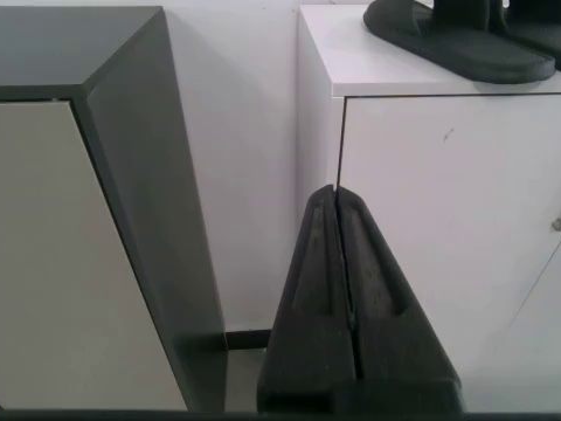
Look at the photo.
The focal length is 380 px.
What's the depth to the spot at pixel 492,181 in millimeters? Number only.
373
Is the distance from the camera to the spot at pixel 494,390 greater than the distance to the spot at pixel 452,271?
yes
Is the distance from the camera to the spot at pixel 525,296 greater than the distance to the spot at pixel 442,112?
yes
